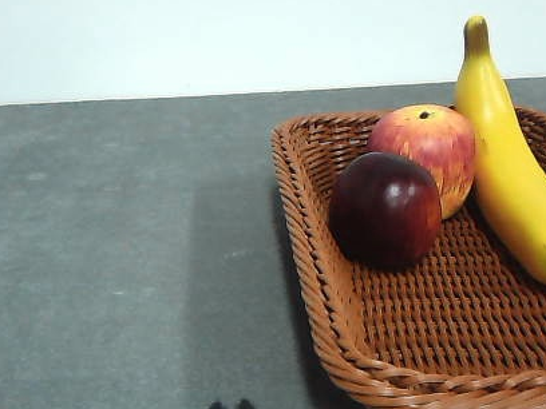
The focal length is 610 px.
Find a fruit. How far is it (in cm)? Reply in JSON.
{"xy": [428, 132], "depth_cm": 37.1}
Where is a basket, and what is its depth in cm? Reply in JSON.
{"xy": [467, 356], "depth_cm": 29.5}
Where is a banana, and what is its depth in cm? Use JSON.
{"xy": [545, 231], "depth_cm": 32.3}
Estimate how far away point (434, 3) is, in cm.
67.4
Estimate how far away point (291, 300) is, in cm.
35.7
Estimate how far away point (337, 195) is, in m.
0.356
